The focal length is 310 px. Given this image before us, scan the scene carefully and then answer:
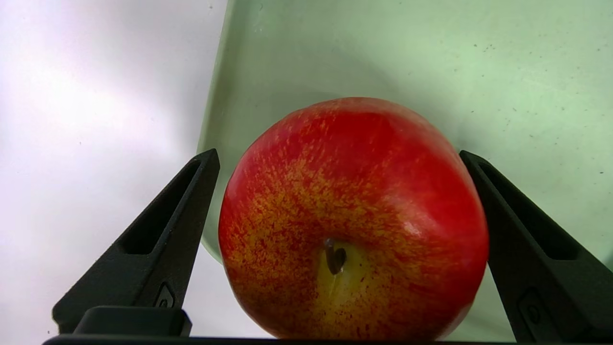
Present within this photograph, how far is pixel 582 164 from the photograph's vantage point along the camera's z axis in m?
0.121

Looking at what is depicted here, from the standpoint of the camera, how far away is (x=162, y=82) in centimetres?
15.5

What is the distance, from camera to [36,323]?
212 millimetres

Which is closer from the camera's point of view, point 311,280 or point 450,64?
point 311,280

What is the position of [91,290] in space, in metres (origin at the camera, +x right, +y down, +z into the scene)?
(-0.048, 0.025, 0.067)

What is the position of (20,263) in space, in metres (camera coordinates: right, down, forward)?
(-0.187, 0.056, 0.200)

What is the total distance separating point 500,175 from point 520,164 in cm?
2.8

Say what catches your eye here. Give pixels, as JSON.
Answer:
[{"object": "apple", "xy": [354, 221]}]

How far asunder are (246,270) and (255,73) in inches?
3.53

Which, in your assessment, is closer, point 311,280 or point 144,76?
point 311,280

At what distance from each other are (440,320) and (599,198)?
0.327 ft

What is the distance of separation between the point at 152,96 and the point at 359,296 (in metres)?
0.141

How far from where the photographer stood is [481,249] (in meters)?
0.074

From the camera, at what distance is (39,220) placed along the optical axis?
189mm

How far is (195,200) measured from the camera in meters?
0.103

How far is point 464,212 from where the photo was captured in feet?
0.235

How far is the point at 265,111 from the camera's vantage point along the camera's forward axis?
5.58 inches

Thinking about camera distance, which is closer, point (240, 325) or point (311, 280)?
point (311, 280)
